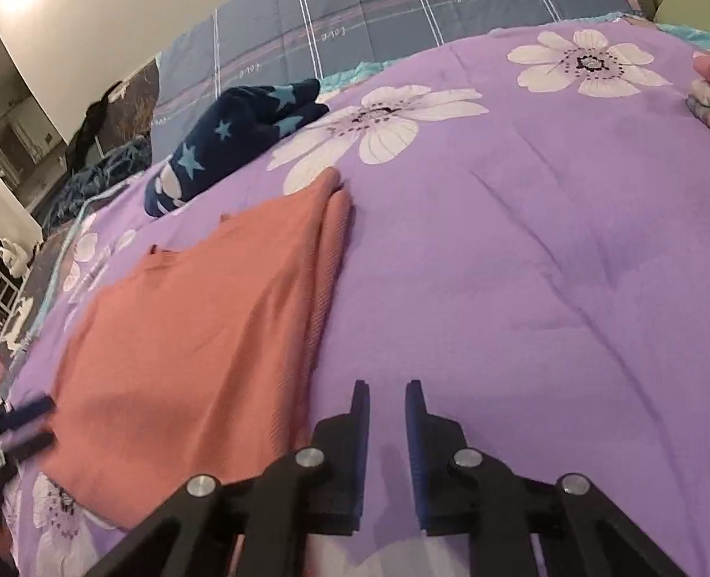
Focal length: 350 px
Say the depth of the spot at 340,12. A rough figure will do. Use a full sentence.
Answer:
From the lens, the spot at 340,12 is about 72 cm away.
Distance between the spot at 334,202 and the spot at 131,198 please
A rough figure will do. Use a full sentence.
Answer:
The actual distance between the spot at 334,202 and the spot at 131,198 is close to 75 cm.
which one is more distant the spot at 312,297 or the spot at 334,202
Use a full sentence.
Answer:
Of the spot at 312,297 and the spot at 334,202, the more distant from the viewpoint is the spot at 334,202.
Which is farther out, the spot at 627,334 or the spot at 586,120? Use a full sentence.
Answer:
As for the spot at 627,334 and the spot at 586,120, the farther away is the spot at 586,120.
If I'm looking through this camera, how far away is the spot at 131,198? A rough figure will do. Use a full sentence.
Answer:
As far as I can tell, the spot at 131,198 is 72 cm from the camera.
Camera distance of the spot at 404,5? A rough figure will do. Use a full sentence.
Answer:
The estimated depth of the spot at 404,5 from the camera is 68 cm.
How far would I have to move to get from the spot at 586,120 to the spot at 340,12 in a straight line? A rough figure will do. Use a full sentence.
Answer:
Between the spot at 586,120 and the spot at 340,12, the distance is 82 cm.
